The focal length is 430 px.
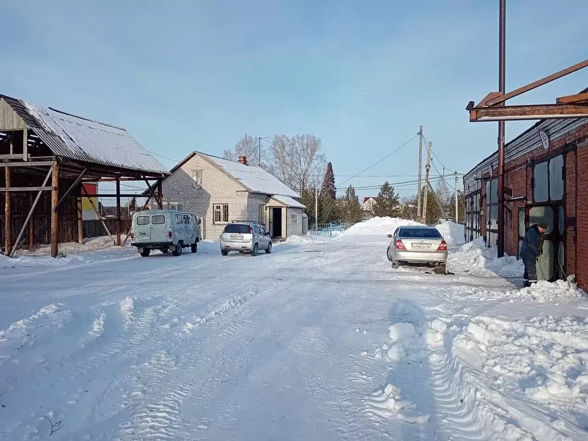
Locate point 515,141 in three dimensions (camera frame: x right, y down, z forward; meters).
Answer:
(8.06, -2.88, 15.62)

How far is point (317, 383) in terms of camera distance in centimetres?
488

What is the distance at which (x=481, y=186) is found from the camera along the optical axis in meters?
22.6

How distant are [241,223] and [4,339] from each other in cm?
1600

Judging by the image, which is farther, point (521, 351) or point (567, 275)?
point (567, 275)

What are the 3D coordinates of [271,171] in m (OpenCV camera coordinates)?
(-3.66, -7.93, 69.31)

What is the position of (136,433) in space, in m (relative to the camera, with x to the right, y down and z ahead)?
(-1.37, 1.85, 3.73)

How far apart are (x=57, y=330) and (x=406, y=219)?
56.5 meters

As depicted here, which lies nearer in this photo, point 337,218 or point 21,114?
point 21,114

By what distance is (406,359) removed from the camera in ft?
18.5

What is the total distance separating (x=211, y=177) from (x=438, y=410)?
104 ft

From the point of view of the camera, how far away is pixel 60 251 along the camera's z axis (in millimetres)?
20531

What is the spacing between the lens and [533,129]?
13.0 metres

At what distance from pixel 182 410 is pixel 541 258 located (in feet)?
34.6

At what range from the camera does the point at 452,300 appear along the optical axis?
942 centimetres

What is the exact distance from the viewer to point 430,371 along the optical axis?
5.20m

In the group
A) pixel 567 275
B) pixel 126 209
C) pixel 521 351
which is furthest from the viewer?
pixel 126 209

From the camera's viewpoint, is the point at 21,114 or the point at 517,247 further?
the point at 21,114

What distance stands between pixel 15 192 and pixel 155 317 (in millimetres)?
20041

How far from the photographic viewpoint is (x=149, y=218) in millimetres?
19750

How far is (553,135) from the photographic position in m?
11.4

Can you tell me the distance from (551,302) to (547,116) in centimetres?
435

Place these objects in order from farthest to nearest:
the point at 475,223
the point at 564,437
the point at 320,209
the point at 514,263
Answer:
1. the point at 320,209
2. the point at 475,223
3. the point at 514,263
4. the point at 564,437
